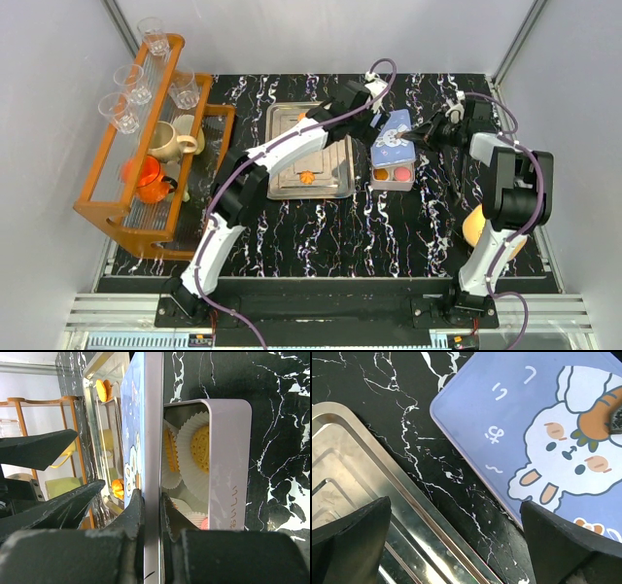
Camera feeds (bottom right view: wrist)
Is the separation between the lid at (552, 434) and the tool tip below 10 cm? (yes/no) Yes
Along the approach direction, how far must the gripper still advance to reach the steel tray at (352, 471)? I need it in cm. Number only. 9
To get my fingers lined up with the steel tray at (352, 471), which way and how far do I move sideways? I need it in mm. left by 112
